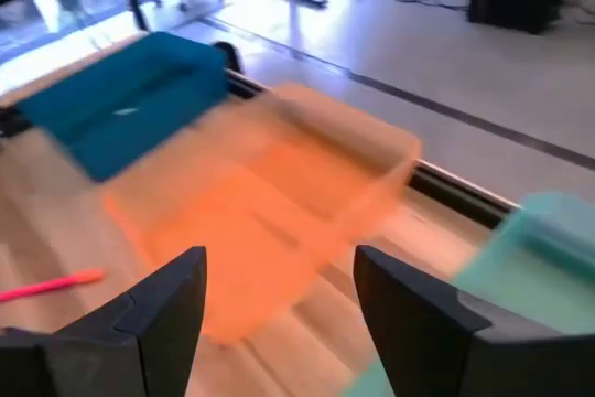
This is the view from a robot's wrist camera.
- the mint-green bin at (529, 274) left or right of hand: Right
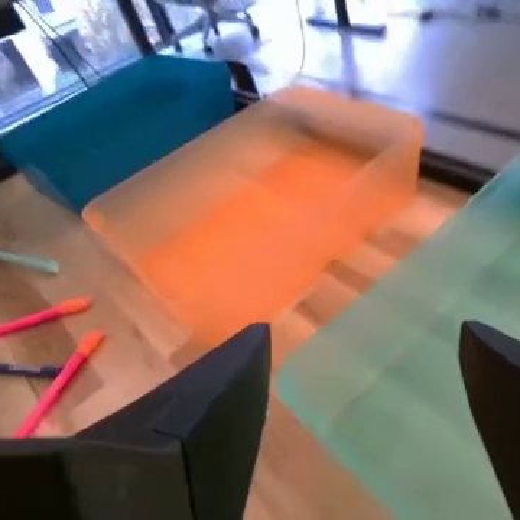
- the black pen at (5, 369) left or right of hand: Left
